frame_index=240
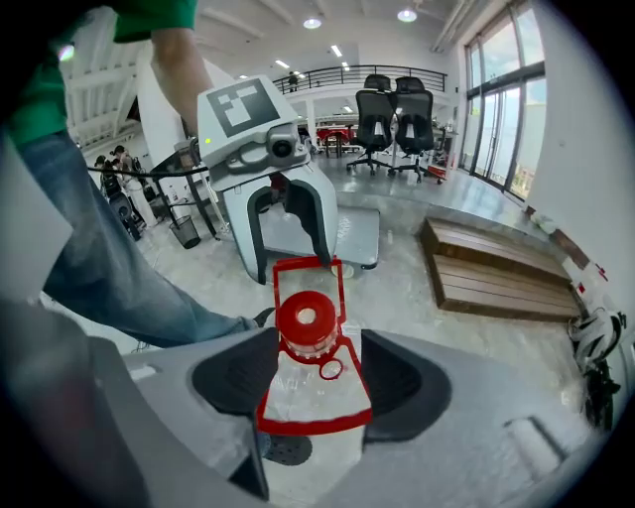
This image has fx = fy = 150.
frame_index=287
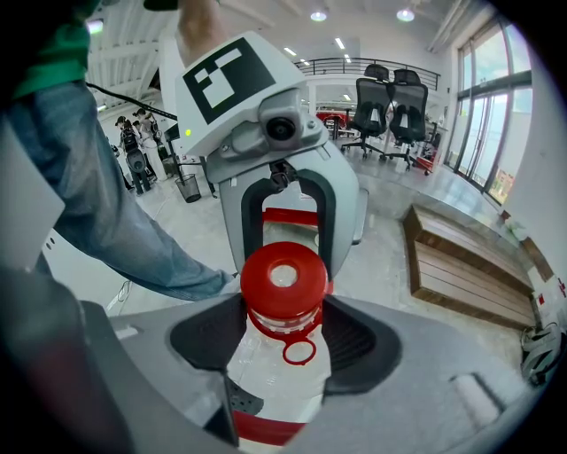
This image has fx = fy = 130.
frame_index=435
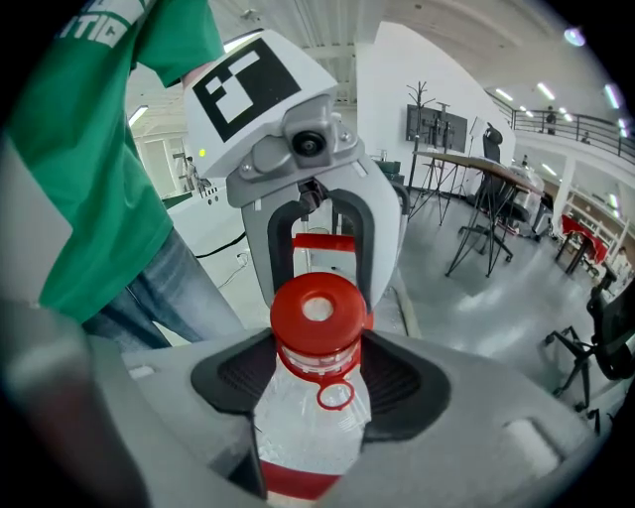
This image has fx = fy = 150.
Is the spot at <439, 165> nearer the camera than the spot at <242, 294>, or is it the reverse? The spot at <242, 294>
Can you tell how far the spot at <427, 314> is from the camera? 68.0 centimeters
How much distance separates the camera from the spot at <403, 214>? 64.7 centimeters
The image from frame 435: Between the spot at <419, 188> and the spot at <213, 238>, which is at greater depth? The spot at <419, 188>
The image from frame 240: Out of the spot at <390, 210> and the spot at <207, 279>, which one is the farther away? The spot at <390, 210>
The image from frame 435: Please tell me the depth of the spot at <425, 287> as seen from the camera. 83.2 centimeters
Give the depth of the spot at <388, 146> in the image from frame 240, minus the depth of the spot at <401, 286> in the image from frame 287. 104.2 centimeters
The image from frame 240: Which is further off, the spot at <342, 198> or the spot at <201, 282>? The spot at <342, 198>
